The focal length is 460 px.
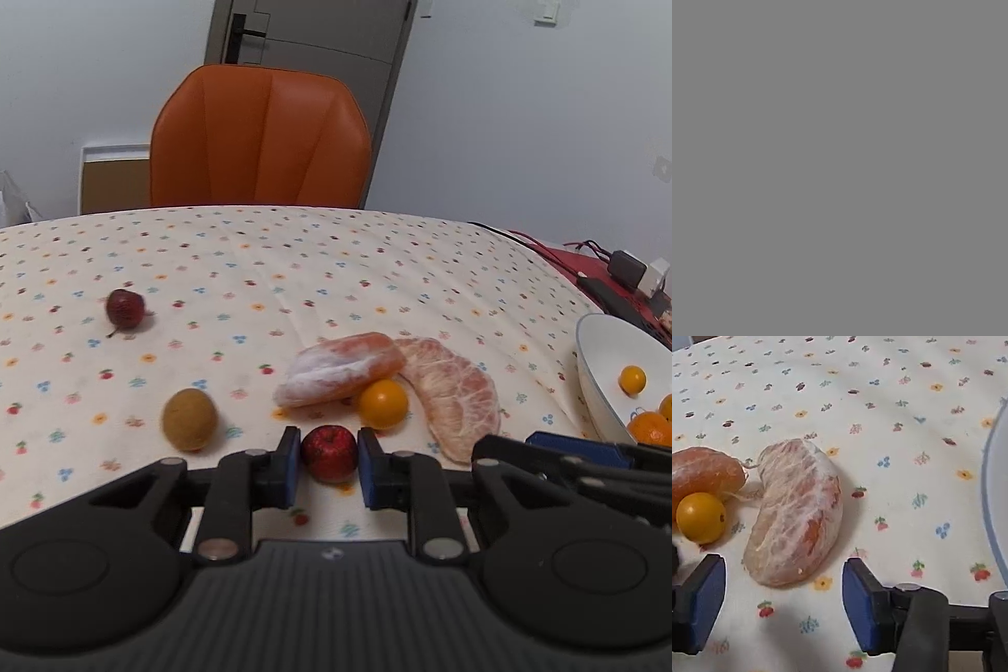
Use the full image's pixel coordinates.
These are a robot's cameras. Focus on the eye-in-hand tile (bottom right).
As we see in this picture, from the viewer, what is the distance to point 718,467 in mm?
219

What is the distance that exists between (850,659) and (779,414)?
183 mm

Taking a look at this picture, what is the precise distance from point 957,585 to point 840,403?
0.15m

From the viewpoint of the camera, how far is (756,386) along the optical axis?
0.33m

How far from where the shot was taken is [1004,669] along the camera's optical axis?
71mm

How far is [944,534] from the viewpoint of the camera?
0.18 metres

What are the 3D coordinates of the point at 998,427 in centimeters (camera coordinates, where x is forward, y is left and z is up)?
(16.9, -6.2, 2.8)

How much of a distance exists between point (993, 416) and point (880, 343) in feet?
0.42

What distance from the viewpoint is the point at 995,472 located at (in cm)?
15.6

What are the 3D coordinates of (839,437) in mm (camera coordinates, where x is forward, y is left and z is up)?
(258, 0, 38)

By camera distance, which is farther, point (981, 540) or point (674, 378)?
point (674, 378)

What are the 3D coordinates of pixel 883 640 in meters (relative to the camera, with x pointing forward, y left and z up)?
(0.099, -0.010, -0.030)

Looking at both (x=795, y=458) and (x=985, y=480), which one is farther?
(x=795, y=458)

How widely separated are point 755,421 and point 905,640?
0.789 feet

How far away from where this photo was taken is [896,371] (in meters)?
0.30

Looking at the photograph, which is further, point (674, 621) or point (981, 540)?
point (981, 540)

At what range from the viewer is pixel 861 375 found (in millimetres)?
308

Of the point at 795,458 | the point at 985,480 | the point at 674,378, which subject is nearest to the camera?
the point at 985,480

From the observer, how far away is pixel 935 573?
0.18m

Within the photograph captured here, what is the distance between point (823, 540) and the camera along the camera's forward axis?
192 millimetres

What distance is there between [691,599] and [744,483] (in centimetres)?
13.8

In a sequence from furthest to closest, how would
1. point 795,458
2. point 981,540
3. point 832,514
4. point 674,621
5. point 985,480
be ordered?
point 795,458 > point 832,514 > point 981,540 > point 985,480 > point 674,621

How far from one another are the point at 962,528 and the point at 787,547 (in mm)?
72
